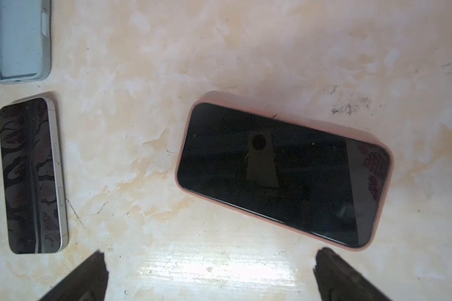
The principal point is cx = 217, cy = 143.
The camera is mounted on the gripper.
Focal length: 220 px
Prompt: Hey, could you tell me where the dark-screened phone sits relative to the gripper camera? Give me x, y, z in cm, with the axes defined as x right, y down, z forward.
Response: [5.1, 2.7, 16.3]

